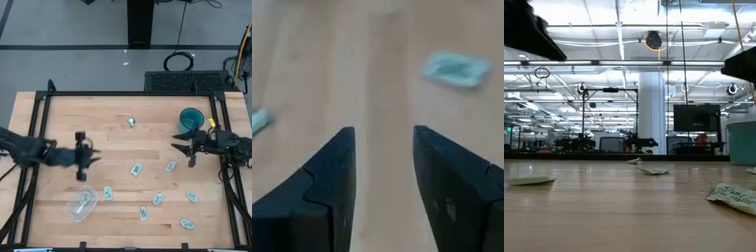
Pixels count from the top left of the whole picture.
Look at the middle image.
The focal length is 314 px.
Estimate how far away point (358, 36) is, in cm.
39.7
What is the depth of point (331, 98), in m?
0.360
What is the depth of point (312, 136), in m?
0.342
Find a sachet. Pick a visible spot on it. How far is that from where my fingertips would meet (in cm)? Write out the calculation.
Where the fingertips would meet: pixel (382, 136), depth ≈ 11.0 cm
Sachet: pixel (457, 69), depth ≈ 31.1 cm
Ahead = object depth − fingertip depth = 31.1 − 11.0 = 20.1 cm
Right of the fingertips ≈ 9.3 cm
Down from the fingertips ≈ -3.1 cm
Straight-line distance = √(ahead² + right² + down²) = √(20.1² + 9.3² + (-3.1)²) = 22.4 cm
